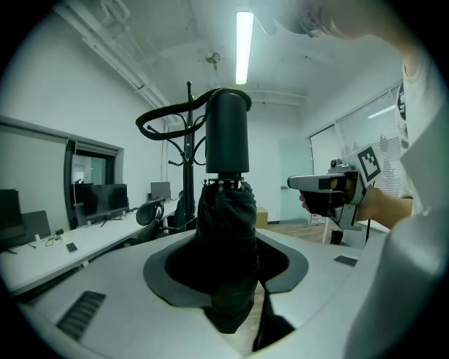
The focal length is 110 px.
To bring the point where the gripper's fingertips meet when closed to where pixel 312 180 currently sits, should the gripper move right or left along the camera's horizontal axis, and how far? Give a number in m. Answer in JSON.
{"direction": "right", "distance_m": 0.140}

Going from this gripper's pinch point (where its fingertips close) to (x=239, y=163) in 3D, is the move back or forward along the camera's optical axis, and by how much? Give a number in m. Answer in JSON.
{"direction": "back", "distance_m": 0.034}

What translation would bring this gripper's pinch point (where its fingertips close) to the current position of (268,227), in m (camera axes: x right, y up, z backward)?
(1.170, -1.285, -2.475)

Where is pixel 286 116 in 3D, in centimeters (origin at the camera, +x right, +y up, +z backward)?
(191.1, 189.9, -272.8)

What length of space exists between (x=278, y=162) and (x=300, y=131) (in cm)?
125.4

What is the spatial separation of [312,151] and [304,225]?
212.8 cm

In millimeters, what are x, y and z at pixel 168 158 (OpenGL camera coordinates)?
(-1575, 544, -2757)

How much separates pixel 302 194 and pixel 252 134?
298.2cm

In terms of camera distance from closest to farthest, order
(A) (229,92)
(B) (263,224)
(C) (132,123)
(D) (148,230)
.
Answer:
1. (A) (229,92)
2. (D) (148,230)
3. (C) (132,123)
4. (B) (263,224)

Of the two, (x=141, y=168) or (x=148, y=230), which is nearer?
(x=148, y=230)

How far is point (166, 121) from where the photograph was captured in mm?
2541

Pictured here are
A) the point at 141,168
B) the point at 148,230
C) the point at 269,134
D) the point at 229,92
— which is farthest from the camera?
the point at 269,134

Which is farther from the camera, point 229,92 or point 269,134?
point 269,134

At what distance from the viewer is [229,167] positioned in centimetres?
7.4

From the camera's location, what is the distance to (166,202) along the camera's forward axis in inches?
91.41

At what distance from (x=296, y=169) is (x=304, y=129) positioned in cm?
125.8

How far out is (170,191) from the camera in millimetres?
2528

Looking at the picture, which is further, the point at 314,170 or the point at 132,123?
the point at 314,170

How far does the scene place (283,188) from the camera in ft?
8.852

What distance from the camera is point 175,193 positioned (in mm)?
2786

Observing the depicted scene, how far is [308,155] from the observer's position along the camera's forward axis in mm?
2511

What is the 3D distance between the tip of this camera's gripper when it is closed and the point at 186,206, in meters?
0.455

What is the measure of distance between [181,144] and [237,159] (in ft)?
10.340

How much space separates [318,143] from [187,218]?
11.007ft

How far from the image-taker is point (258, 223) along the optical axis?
2.243 metres

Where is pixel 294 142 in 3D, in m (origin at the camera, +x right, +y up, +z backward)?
(2.001, 1.040, -2.639)

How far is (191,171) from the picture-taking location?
1.703ft
